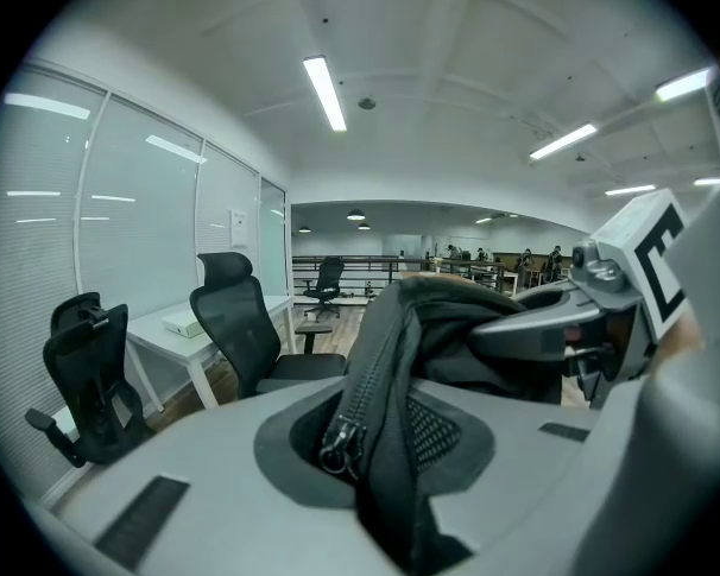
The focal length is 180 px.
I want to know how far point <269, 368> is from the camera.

That's 94.7 cm.

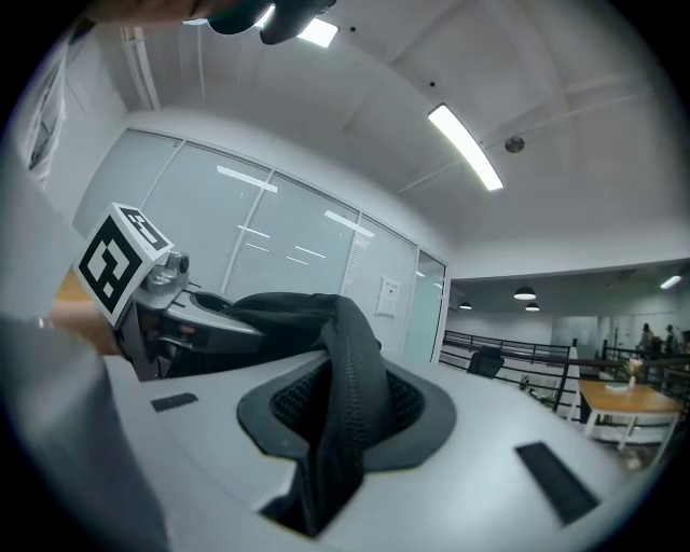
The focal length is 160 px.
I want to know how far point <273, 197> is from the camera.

That's 143.1 cm.

